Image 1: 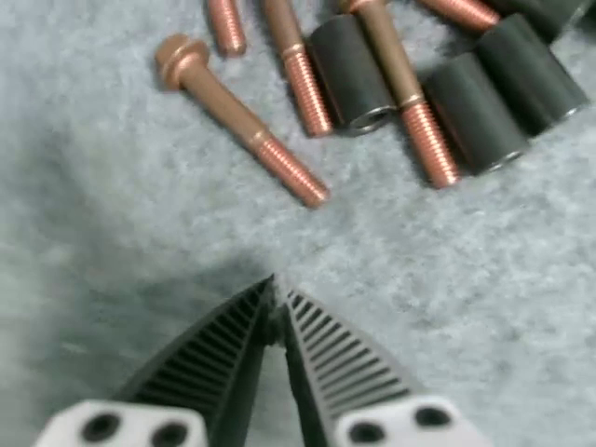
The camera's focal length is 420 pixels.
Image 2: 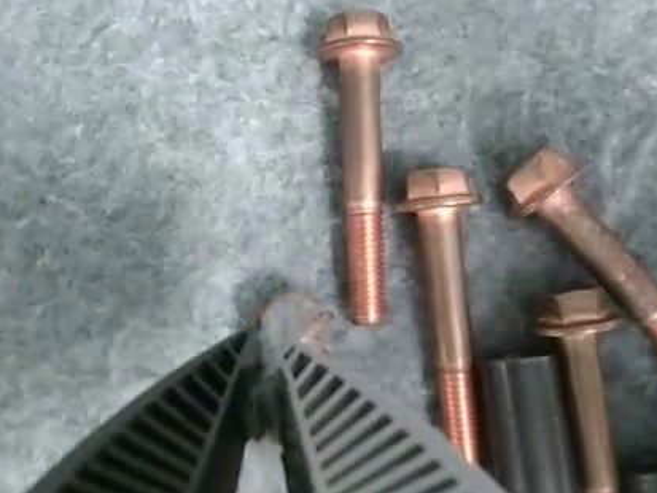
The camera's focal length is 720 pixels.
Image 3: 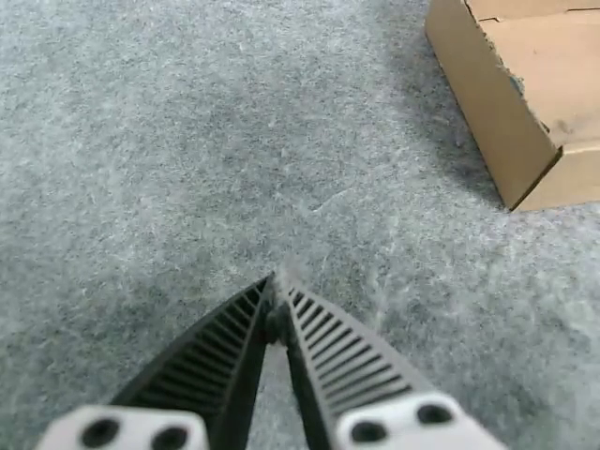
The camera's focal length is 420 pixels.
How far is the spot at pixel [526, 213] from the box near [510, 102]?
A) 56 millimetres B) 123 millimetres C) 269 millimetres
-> A) 56 millimetres
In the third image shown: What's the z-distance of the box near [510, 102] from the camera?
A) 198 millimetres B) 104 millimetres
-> A) 198 millimetres
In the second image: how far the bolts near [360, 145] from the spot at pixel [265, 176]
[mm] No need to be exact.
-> 25 millimetres.
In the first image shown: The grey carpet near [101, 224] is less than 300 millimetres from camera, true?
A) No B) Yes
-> B) Yes
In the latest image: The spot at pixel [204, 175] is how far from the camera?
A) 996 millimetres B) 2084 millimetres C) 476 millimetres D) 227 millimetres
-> D) 227 millimetres
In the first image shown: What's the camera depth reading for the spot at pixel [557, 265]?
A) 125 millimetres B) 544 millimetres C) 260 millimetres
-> A) 125 millimetres
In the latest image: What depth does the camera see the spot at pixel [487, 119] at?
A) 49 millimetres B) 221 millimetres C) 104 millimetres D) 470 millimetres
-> B) 221 millimetres
